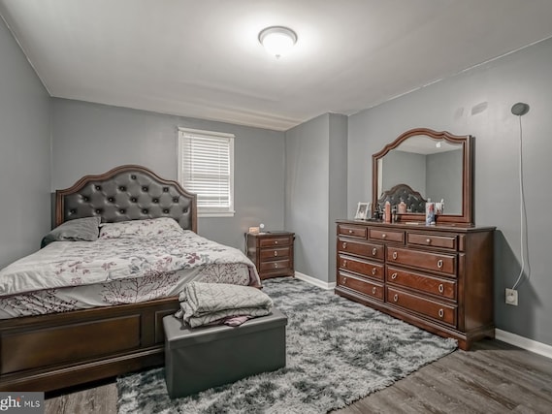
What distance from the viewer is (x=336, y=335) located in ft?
8.05

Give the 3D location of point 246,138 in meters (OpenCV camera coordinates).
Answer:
(-0.43, -1.05, 4.64)

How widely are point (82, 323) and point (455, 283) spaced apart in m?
2.57

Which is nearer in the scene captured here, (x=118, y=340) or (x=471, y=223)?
(x=118, y=340)

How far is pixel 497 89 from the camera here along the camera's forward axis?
7.99ft

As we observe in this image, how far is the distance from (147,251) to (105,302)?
1.68ft

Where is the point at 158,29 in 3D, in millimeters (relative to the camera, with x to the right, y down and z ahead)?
(-814, -1238, 2152)

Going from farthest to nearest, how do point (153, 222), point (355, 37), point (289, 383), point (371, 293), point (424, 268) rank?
1. point (153, 222)
2. point (371, 293)
3. point (424, 268)
4. point (355, 37)
5. point (289, 383)

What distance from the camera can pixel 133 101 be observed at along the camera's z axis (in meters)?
3.70

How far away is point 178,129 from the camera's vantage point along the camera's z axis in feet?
13.7

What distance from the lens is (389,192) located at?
11.2 feet

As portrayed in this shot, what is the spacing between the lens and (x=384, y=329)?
8.44 ft

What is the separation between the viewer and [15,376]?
5.48ft

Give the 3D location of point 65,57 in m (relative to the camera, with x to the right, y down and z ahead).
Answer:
(-1.76, -1.25, 2.62)

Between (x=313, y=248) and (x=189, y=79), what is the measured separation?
8.48 ft

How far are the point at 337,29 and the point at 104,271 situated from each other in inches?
85.9

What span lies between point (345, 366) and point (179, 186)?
307cm

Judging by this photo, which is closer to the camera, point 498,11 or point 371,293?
point 498,11

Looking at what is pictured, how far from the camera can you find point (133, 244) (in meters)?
2.78

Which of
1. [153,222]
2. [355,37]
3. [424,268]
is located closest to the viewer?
[355,37]

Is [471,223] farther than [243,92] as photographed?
No

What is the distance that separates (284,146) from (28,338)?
3943mm

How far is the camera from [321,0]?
70.8 inches
